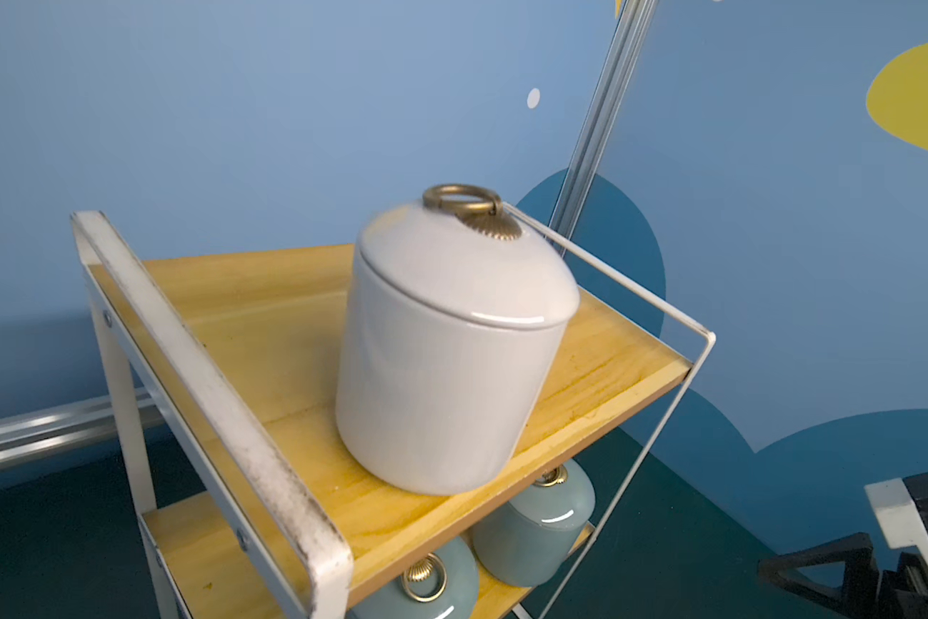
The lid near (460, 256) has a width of 55mm.
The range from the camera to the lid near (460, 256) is 135mm.
